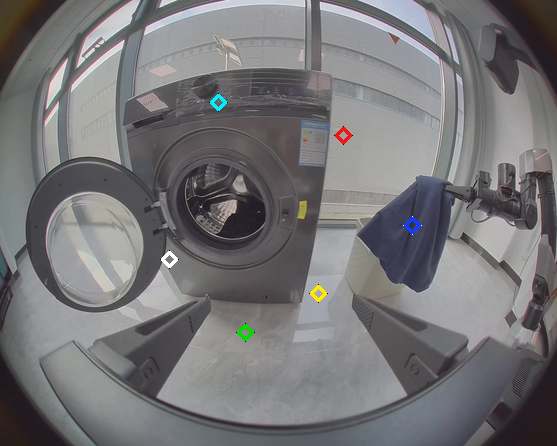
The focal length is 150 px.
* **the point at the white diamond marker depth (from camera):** 51 centimetres
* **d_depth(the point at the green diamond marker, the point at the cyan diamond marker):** 25 centimetres
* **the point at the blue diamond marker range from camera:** 30 centimetres
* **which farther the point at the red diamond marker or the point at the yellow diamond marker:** the point at the red diamond marker
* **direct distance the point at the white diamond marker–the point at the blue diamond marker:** 81 centimetres
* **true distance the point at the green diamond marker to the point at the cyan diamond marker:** 76 centimetres
